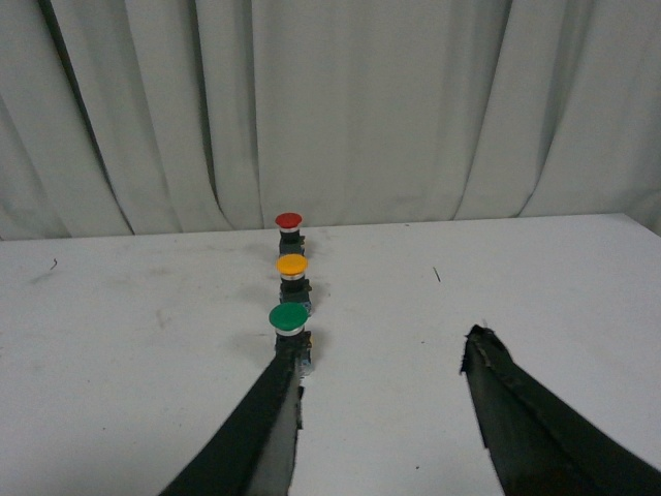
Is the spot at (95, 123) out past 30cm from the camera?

Yes.

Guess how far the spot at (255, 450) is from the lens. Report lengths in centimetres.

About 6.5cm from the camera.

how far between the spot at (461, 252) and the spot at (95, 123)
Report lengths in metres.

Close to 0.572m.

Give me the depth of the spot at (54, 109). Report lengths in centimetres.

It's about 57.2cm away.

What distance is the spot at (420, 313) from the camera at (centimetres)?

Roughly 51.6cm from the viewpoint.

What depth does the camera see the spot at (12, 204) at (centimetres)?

I'd say 67.0cm.

